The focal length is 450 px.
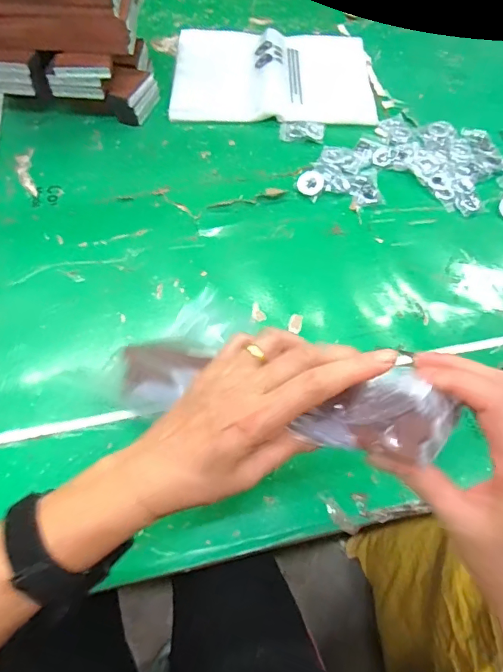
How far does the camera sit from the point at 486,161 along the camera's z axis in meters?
0.669

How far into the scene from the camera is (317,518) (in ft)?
1.408

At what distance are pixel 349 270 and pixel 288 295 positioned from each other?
90mm

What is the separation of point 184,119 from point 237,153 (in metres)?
0.115

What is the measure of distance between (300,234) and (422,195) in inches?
7.60

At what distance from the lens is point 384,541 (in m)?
0.876

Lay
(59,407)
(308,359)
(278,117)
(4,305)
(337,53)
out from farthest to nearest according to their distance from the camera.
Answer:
(337,53)
(278,117)
(4,305)
(59,407)
(308,359)

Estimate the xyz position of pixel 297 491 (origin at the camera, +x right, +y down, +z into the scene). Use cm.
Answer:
(4.5, 15.2, 44.2)

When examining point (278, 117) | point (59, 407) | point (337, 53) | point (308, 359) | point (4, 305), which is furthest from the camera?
point (337, 53)

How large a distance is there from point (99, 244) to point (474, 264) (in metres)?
0.487

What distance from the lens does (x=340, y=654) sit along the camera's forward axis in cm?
89.9

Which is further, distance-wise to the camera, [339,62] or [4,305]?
[339,62]

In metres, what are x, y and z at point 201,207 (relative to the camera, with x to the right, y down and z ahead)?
(-0.069, -0.176, 0.624)

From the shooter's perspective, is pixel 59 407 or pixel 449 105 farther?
pixel 449 105

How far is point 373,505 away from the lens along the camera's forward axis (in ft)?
1.434

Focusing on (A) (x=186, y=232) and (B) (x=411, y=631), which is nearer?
(A) (x=186, y=232)

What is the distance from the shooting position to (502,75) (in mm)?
796

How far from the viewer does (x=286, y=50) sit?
2.596 feet

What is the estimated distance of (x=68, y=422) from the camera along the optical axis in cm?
47.1

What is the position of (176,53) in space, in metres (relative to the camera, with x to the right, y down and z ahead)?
(-0.135, -0.509, 0.816)

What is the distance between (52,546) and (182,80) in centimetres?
73.3

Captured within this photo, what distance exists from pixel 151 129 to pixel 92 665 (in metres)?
0.719

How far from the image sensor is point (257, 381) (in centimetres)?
27.7
